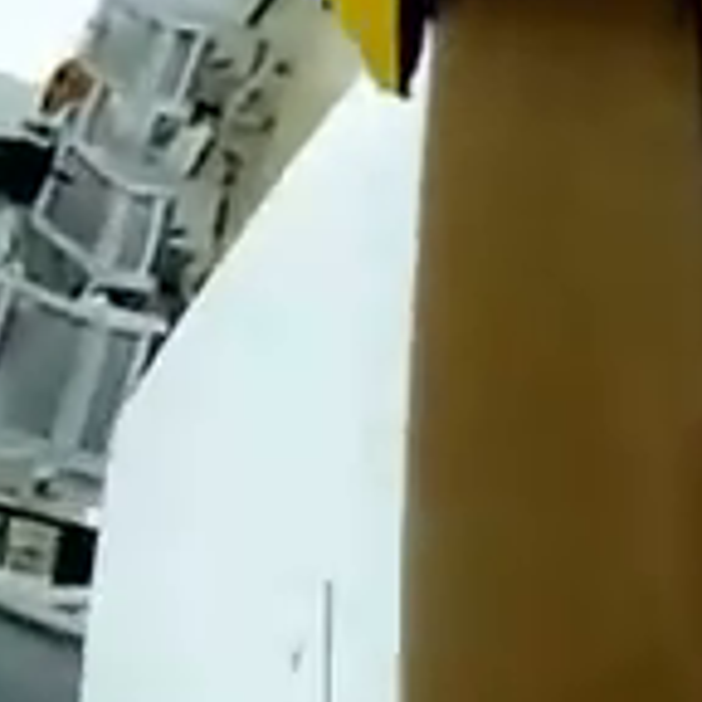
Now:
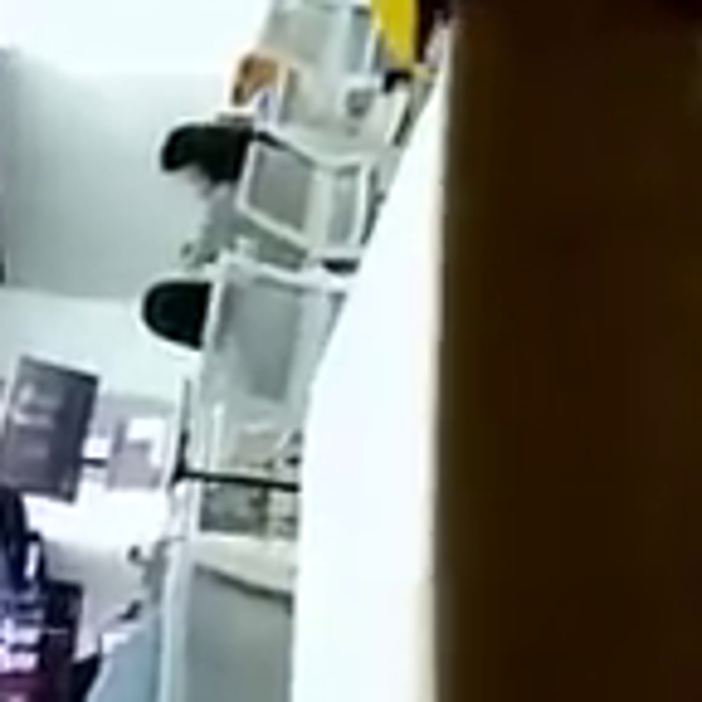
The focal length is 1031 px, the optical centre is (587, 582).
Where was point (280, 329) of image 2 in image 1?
[57, 356]
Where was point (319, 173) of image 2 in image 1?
[117, 197]
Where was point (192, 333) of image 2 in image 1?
out of view
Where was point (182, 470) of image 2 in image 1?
out of view
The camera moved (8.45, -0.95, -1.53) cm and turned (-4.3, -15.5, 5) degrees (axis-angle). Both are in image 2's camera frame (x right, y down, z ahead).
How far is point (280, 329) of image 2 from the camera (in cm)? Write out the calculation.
Same point in image 1: (57, 356)
Lens distortion: too large to triangulate
Depth by eye ≈ 296.9 cm
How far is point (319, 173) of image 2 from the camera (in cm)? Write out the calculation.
Same point in image 1: (117, 197)
Lens distortion: too large to triangulate
Depth by eye ≈ 352.6 cm
